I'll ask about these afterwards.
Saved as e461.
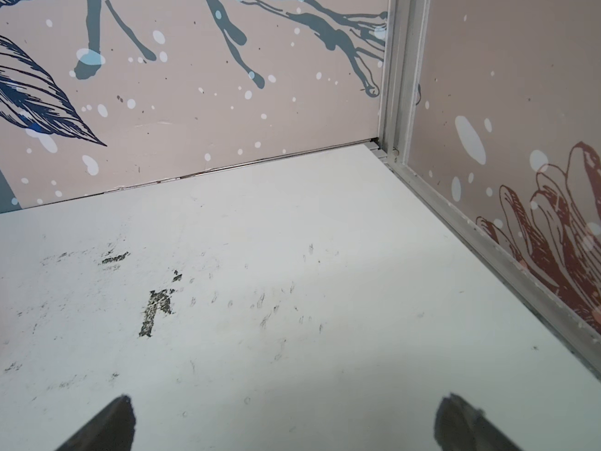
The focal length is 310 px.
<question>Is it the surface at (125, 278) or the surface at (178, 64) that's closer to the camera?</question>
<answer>the surface at (125, 278)</answer>
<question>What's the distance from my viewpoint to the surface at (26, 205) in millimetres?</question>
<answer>436 millimeters</answer>
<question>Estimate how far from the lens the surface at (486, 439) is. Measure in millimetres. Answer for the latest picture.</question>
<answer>73 millimeters</answer>
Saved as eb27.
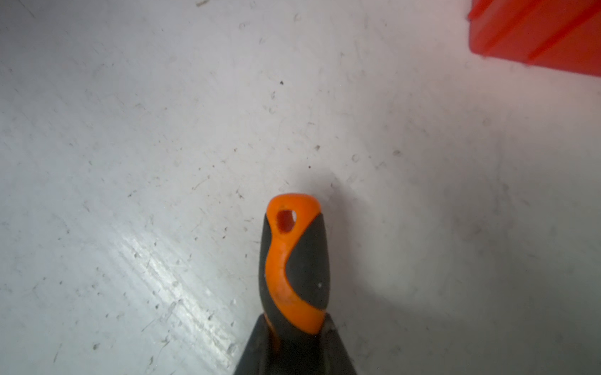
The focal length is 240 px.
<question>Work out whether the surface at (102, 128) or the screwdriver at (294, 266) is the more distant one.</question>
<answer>the surface at (102, 128)</answer>
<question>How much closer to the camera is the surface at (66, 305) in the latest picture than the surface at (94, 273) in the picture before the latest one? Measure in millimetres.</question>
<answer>183 millimeters</answer>
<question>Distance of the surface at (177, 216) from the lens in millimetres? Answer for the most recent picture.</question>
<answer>119 millimeters</answer>
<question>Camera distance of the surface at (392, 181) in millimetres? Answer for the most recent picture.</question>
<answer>123 millimeters</answer>
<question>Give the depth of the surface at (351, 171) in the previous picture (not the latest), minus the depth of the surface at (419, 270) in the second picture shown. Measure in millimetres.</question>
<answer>297 millimeters</answer>
